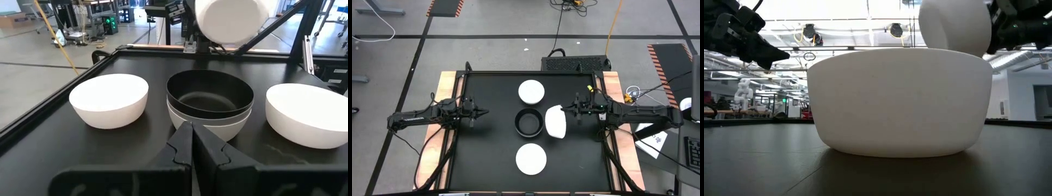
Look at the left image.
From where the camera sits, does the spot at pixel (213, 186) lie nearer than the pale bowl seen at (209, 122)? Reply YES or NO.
YES.
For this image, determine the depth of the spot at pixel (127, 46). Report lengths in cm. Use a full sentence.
The distance from the camera to the spot at pixel (127, 46) is 79 cm.
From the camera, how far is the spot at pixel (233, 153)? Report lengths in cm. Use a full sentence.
The depth of the spot at pixel (233, 153) is 7 cm.
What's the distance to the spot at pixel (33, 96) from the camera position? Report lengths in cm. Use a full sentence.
The estimated depth of the spot at pixel (33, 96) from the camera is 206 cm.
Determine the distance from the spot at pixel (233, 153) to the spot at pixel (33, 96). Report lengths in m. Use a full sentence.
The distance separating the spot at pixel (233, 153) and the spot at pixel (33, 96) is roughly 2.62 m.
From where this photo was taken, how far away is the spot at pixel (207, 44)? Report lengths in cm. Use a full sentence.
In this image, the depth of the spot at pixel (207, 44) is roughly 72 cm.
